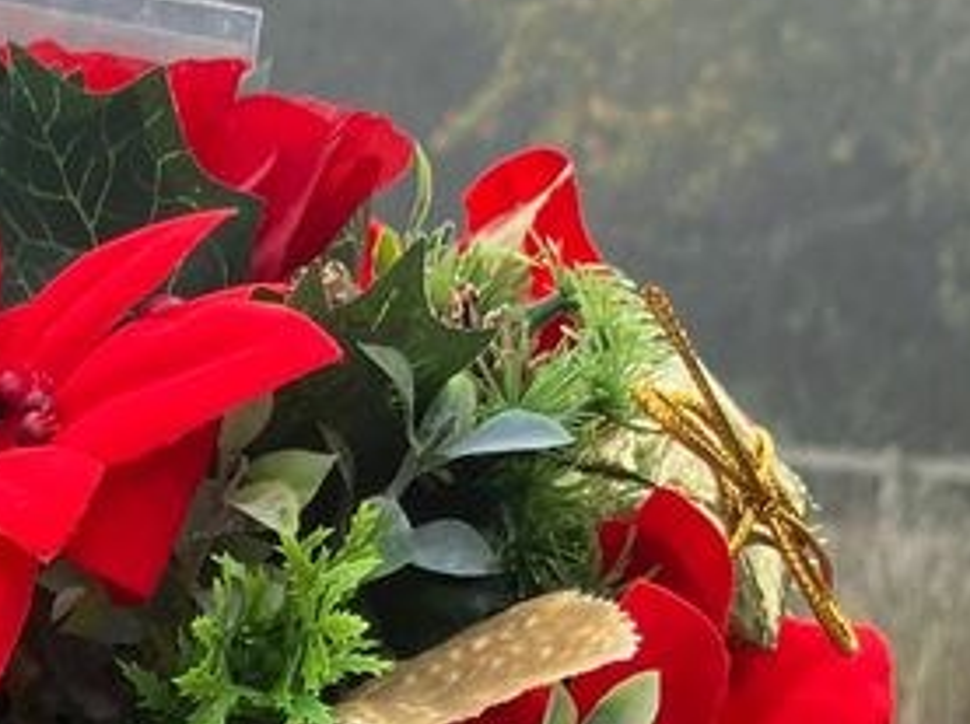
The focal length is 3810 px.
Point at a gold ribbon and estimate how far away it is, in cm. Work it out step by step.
Pixel: (744, 473)
Endpoints: (642, 292), (856, 648)
Apparent span = sqrt((856 - 642)^2 + (648 - 292)^2) = 415 px
Physical span ≈ 6.7 cm
Depth = focal length * physical span / apparent span = 3810 * 6.7 / 415 = 61.5 cm
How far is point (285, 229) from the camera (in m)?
0.619
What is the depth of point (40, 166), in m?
0.607
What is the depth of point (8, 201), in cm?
60.9
